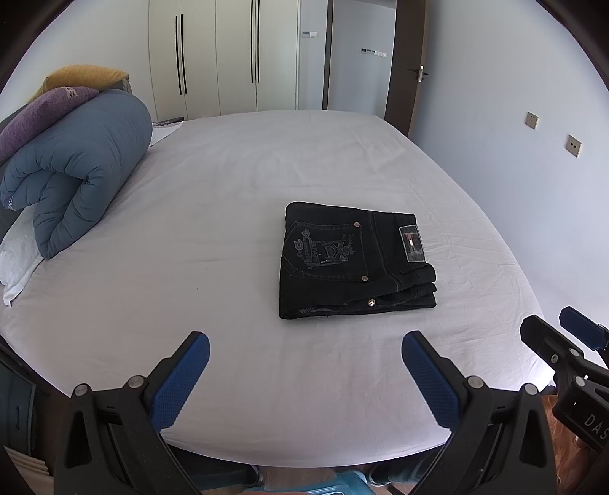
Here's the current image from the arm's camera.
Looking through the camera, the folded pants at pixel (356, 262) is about 0.395 metres away.
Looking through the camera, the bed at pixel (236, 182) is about 0.622 metres away.
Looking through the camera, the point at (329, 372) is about 0.285 metres away.
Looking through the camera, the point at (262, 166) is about 0.688 metres away.
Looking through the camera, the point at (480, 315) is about 0.327 metres away.
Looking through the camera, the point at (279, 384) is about 0.272 metres away.
